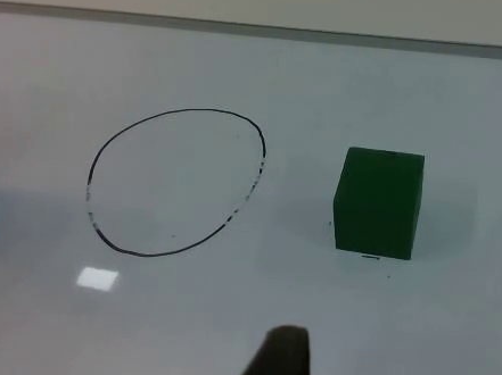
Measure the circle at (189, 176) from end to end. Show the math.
True size ~ 13.1 cm
Endpoints: (87, 210), (266, 151)
Size in pixels = sqrt((266 - 87)**2 + (210 - 151)**2) = 188 px
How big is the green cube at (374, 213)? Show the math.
True size ~ 6.6 cm
Endpoints: (369, 254), (384, 151)
Size in pixels = sqrt((384 - 369)**2 + (254 - 151)**2) = 104 px
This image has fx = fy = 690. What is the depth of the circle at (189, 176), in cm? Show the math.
Distance = focal length * true size / size in pixels = 690 * 13.1 / 188 = 48.1 cm
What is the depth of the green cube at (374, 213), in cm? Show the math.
Distance = focal length * true size / size in pixels = 690 * 6.6 / 104 = 43.8 cm
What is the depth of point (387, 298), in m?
0.42
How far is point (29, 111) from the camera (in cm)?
55.6
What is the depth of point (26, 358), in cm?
41.2
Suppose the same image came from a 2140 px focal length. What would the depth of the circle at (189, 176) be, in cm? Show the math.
Distance = focal length * true size / size in pixels = 2140 * 13.1 / 188 = 149.1 cm
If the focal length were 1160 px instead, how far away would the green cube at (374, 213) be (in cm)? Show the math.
Distance = focal length * true size / size in pixels = 1160 * 6.6 / 104 = 73.6 cm
